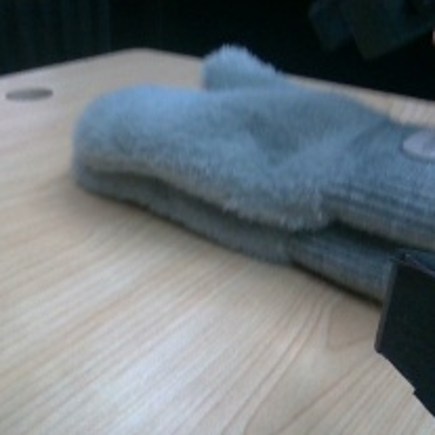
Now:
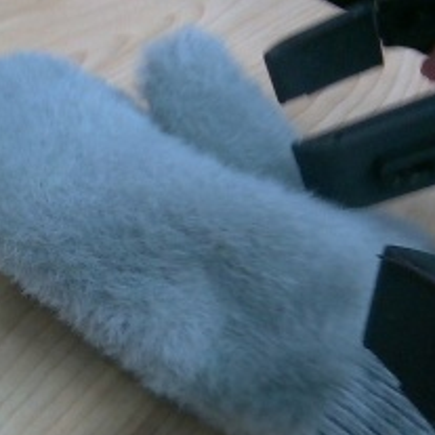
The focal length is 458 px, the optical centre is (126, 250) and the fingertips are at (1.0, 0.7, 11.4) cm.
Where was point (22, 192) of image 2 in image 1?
[145, 117]
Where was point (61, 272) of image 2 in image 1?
[170, 144]
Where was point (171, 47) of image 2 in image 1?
[217, 58]
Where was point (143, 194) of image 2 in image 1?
[214, 101]
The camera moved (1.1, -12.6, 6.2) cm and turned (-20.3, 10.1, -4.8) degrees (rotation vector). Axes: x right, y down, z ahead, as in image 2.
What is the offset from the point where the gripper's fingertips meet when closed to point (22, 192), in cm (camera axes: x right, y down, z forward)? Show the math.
Same point in image 1: (145, 117)
Lens distortion: small
With the camera's turn undone = (145, 117) rotated by (20.3, -10.1, 4.8) degrees = (80, -92)
Shift in y = -92 - 192 = -284 px
Pixels from centre = -92 - 250 = -342 px
Depth = (focal length * move down - pixels from centre * move ahead) / shift = (458 * (-12.6) - (-342) * 6.2) / (-284) = (-5770.8 - (-2120.4)) / (-284) = -3650.4 / (-284) = 12.9 cm
Right of the camera = (x - centre x) * depth / focal length = (22 - 126) * 12.9 / 458 = -2.9 cm
Down from the camera = (y - centre y) * depth / focal length = (192 - 250) * 12.9 / 458 = -1.6 cm
Offset = (right, down, depth) - fingertips = (-2.9, -1.6, 12.9) - (1.0, 0.7, 11.4) = (-3.9, -2.3, 1.5) cm
Would closing now pinch that exact spot? no
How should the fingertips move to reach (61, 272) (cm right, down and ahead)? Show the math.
Same point in image 1: (170, 144)
Lens distortion: small
With the camera's turn undone = (170, 144) rotated by (20.3, -10.1, 4.8) degrees = (107, -49)
Shift in y = -49 - 272 = -321 px
Pixels from centre = -49 - 250 = -299 px
Depth = (focal length * move down - pixels from centre * move ahead) / shift = (458 * (-12.6) - (-299) * 6.2) / (-321) = (-5770.8 - (-1853.8)) / (-321) = -3917 / (-321) = 12.2 cm
Right of the camera = (x - centre x) * depth / focal length = (61 - 126) * 12.2 / 458 = -1.7 cm
Down from the camera = (y - centre y) * depth / focal length = (272 - 250) * 12.2 / 458 = 0.6 cm
Offset = (right, down, depth) - fingertips = (-1.7, 0.6, 12.2) - (1.0, 0.7, 11.4) = (-2.7, -0.1, 0.8) cm
Would closing now pinch that exact spot? maybe
